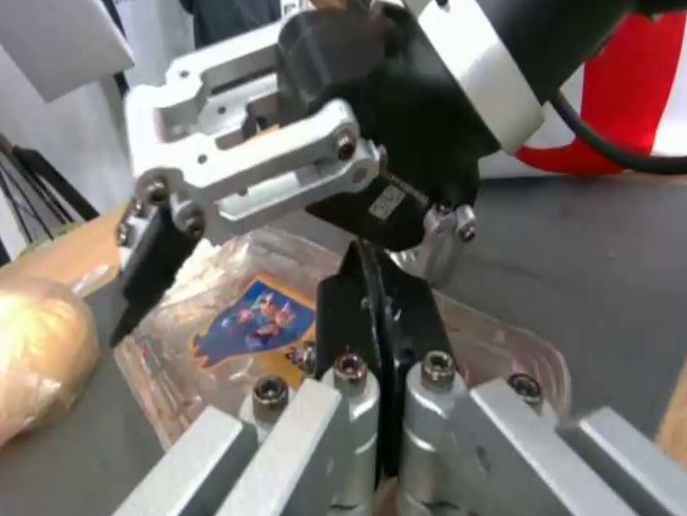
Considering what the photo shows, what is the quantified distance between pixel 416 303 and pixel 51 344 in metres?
0.225

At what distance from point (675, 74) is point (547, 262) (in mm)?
104

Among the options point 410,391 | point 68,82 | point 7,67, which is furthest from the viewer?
point 7,67

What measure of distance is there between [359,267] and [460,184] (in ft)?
0.147

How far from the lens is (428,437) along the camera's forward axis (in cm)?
9.3

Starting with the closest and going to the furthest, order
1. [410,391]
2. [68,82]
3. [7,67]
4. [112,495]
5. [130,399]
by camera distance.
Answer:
1. [410,391]
2. [112,495]
3. [130,399]
4. [68,82]
5. [7,67]

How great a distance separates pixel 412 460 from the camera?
9.7 cm

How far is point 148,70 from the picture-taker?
2633 millimetres

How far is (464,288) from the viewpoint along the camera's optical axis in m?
0.230

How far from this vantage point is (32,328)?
0.224 meters

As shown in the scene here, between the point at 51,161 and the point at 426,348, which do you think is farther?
the point at 51,161

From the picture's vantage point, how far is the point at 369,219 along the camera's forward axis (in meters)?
0.144

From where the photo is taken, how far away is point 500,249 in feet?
0.821

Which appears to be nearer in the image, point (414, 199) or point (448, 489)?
point (448, 489)

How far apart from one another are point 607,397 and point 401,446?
0.104 metres

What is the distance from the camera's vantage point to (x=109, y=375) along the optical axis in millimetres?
248

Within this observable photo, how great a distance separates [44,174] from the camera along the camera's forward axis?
6.184ft

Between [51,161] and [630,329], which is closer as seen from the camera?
[630,329]

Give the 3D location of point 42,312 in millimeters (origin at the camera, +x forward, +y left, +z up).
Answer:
(234, 185, -25)

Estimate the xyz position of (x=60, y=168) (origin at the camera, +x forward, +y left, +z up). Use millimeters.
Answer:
(2361, 1738, 413)

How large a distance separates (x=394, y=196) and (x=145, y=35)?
118.10 inches

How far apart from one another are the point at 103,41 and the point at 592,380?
1.734 meters

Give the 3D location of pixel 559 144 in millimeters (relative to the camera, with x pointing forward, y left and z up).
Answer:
(272, -146, 57)
